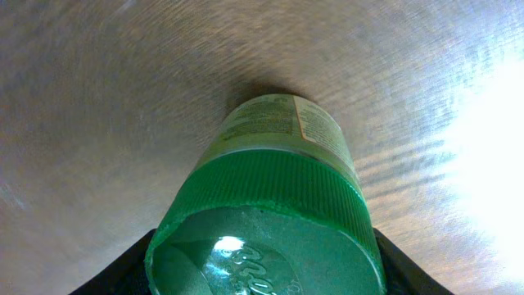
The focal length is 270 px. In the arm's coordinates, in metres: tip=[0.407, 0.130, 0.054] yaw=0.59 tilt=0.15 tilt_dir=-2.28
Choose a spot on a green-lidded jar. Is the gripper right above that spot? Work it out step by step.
Green-lidded jar: at (264, 233)
Spot straight below the gripper: (276, 160)
Error right in the picture ~ 0.004 m
Error up in the picture ~ 0.026 m (measured in the arm's xy plane; from this camera angle, the point appears below the landing spot)
Picture right, in the arm's axes = (cos(yaw), sin(yaw)) = (cos(0.59), sin(0.59)) = (0.831, 0.556)
Picture up, in the arm's axes = (-sin(yaw), cos(yaw)) = (-0.556, 0.831)
Move = error right * picture right + error up * picture up = 0.004 * (0.831, 0.556) + 0.026 * (-0.556, 0.831) = (-0.011, 0.024) m
Goal = tip + move = (0.407, 0.130) + (-0.011, 0.024) = (0.396, 0.154) m
Length of the move = sqrt((-0.011)**2 + 0.024**2) = 0.026 m
Lined up (within 0.02 m)? 0.026 >= 0.02, so no
